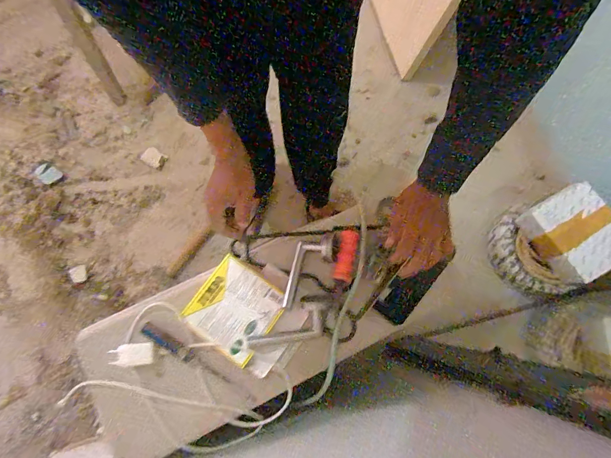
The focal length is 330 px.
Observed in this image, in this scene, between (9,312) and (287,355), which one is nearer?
(287,355)

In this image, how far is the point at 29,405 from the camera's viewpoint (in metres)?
0.976

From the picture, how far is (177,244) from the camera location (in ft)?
3.525

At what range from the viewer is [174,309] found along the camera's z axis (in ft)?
1.794

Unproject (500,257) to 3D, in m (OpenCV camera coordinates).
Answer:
(0.599, 0.088, 1.026)

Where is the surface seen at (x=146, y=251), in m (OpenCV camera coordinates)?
(-0.516, 0.075, 1.080)

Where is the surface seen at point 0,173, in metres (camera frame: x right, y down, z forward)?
(-1.012, -0.184, 1.106)

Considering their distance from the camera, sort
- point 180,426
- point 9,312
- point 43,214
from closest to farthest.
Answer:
point 180,426, point 9,312, point 43,214

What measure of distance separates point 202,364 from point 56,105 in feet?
3.733

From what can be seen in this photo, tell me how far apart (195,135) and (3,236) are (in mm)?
689

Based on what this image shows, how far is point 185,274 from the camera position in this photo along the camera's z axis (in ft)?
3.448

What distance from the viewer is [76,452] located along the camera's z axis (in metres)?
0.906

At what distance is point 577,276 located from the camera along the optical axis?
0.879m

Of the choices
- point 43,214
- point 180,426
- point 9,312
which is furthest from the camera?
point 43,214

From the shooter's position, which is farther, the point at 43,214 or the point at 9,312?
the point at 43,214

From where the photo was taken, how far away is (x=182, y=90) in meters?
0.475

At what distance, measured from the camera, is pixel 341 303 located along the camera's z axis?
562 millimetres

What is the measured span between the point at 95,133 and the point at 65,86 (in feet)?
0.686

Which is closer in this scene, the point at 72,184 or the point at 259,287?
the point at 259,287

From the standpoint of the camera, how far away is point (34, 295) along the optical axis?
1.013 meters

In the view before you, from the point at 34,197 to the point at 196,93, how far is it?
37.68 inches

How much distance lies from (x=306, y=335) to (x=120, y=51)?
114.5 cm

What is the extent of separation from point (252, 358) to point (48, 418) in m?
0.872
